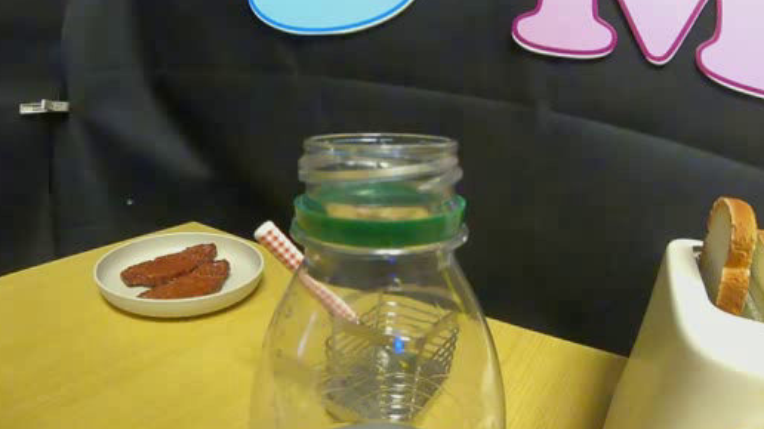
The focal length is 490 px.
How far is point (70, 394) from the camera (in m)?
0.317
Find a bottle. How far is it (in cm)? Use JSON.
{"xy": [378, 406], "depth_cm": 8.9}
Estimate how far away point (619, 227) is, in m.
0.476
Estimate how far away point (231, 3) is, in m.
0.616
